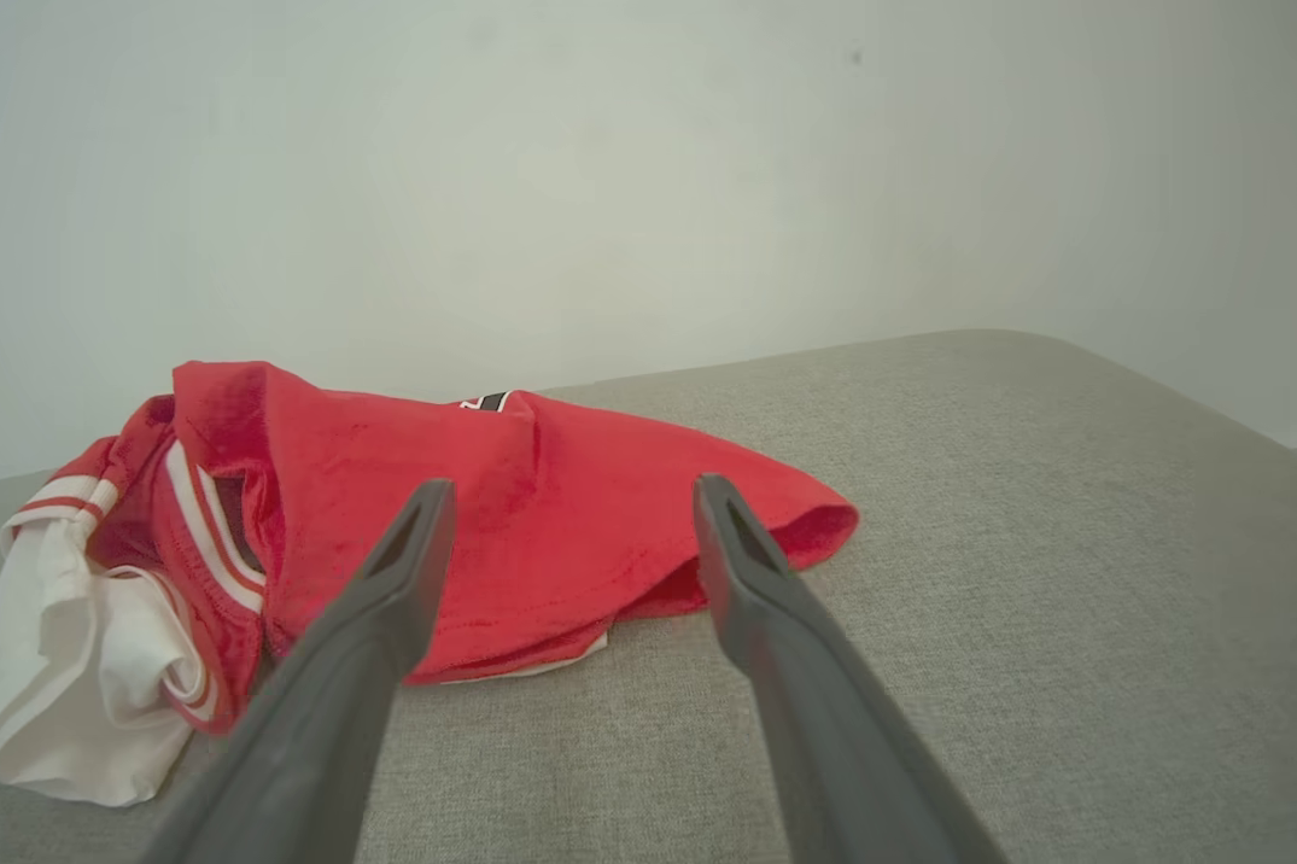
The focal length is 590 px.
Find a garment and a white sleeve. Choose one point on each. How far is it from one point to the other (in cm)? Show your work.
Garment: at (194, 535), depth ≈ 23.7 cm
White sleeve: at (82, 731), depth ≈ 19.4 cm
Difference across the image ≈ 6.5 cm
Depth difference = 23.7 − 19.4 = 4.3 cm
Distance = √(difference across the image² + depth difference²) = √(6.5² + 4.3²) = 7.8 cm
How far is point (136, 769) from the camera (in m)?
0.200
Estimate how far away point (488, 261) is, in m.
0.584
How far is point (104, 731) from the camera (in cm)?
19.7
